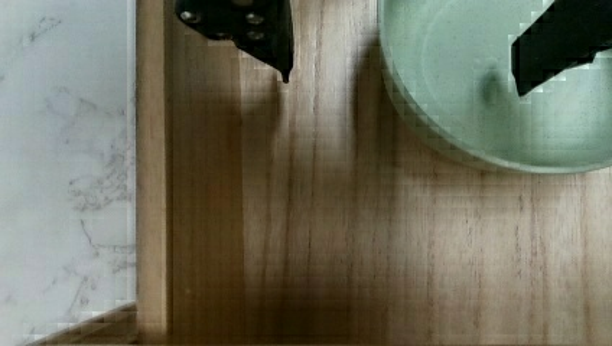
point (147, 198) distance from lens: 13 centimetres.
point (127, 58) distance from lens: 26 centimetres.
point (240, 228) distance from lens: 20 centimetres.
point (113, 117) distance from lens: 25 centimetres.
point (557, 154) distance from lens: 19 centimetres.
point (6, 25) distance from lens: 27 centimetres.
